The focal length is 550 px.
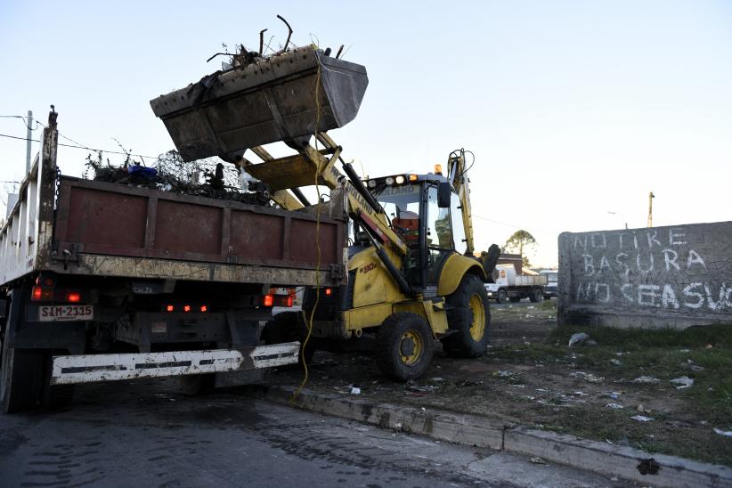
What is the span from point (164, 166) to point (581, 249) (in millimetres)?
8170

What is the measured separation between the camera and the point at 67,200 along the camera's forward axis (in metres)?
4.19

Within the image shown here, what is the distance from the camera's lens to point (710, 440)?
4.21 meters

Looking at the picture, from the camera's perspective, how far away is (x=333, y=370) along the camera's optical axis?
8.08m

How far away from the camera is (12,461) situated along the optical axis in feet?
13.6

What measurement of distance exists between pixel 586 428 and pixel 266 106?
14.5 ft

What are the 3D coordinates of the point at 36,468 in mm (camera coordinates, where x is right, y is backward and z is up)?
(-2373, -3975, -1617)

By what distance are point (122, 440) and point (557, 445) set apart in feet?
11.8

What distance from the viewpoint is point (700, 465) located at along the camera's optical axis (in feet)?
12.1

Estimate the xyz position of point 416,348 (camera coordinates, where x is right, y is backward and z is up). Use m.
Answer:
(0.65, -7.12, -1.35)

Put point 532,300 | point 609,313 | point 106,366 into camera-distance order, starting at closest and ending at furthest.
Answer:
point 106,366 < point 609,313 < point 532,300

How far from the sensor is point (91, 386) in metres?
7.60

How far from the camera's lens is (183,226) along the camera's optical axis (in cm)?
480

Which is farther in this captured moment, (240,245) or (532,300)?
(532,300)

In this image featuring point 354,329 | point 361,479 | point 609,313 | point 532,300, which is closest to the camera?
point 361,479

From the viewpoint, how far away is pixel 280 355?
5758mm

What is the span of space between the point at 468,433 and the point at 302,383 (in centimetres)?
265

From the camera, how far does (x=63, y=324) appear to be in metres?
5.16

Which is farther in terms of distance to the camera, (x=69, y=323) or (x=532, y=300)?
(x=532, y=300)

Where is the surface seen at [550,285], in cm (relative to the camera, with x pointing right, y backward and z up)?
(1174, -3509, -263)

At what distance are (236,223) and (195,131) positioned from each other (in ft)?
6.49

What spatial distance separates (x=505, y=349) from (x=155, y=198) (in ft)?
21.7

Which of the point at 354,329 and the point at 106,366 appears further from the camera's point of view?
the point at 354,329
